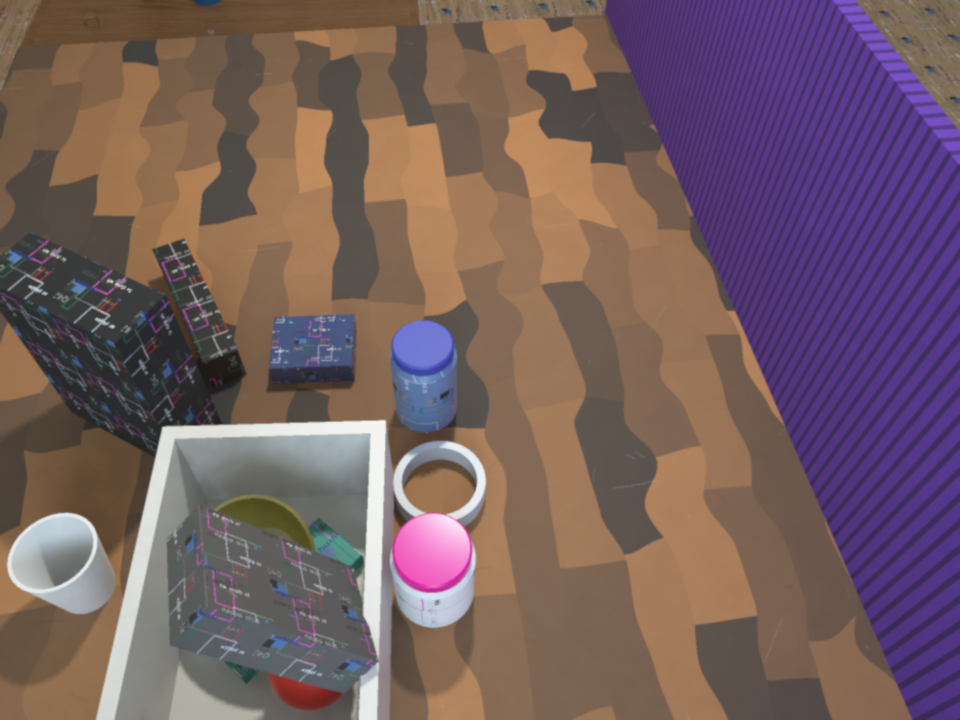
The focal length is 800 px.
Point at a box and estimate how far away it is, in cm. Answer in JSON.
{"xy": [199, 313], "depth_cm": 89.5}
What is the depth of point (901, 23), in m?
2.789
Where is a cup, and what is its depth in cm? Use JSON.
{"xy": [60, 561], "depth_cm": 74.0}
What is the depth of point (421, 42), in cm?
131.8
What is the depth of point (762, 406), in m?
0.891
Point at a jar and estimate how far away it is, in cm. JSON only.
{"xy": [433, 569], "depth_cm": 66.9}
